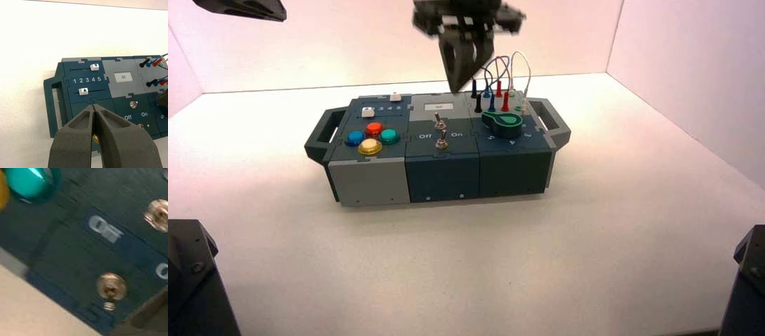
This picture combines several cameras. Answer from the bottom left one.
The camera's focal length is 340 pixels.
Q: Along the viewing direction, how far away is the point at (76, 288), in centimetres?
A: 22.1 centimetres
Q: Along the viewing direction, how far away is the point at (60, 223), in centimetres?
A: 21.2 centimetres
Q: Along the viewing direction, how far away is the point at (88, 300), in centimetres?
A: 22.1 centimetres
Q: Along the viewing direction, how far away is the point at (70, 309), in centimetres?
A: 22.7 centimetres
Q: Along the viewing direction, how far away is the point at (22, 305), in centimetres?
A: 34.7 centimetres
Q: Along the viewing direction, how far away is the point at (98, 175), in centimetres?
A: 19.6 centimetres
